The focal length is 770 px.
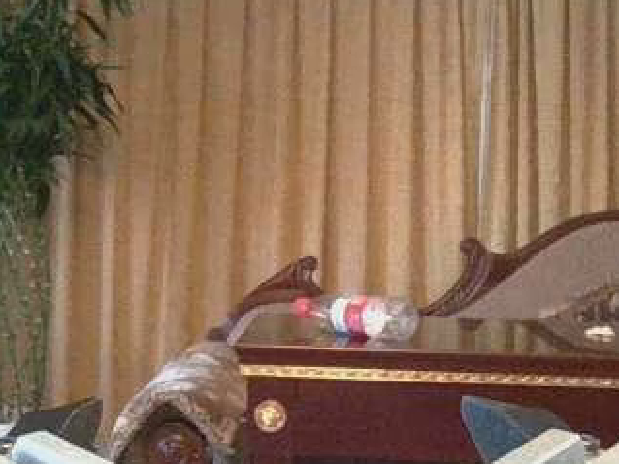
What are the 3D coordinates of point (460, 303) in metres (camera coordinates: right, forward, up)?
(0.513, 2.666, -0.246)

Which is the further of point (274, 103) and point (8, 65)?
point (274, 103)

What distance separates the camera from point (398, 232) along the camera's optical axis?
319.4cm

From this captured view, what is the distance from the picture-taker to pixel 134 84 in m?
3.179

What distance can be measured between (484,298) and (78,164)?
1.707 m

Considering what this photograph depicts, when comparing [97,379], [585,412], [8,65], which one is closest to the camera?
[585,412]

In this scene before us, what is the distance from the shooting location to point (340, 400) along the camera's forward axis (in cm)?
106.1

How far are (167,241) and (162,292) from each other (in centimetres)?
21.3

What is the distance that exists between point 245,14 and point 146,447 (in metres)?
2.035

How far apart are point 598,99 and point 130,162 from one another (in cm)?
195.0

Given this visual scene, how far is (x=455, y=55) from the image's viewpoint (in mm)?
3196

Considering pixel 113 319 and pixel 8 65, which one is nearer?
pixel 8 65

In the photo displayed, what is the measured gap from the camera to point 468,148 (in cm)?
319.4

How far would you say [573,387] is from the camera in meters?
1.054

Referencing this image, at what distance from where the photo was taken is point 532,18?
323.7 cm

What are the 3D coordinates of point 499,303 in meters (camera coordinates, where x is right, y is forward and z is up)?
(0.635, 2.631, -0.242)

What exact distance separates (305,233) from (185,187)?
0.539 meters

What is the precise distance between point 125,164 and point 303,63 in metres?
0.858

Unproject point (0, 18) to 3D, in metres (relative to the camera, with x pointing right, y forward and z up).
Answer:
(-1.000, 2.399, 0.693)

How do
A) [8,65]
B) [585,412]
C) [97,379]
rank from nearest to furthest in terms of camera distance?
[585,412] < [8,65] < [97,379]

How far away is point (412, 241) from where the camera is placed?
319.6 centimetres

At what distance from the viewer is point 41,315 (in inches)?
103.69

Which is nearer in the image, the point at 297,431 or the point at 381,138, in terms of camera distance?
the point at 297,431
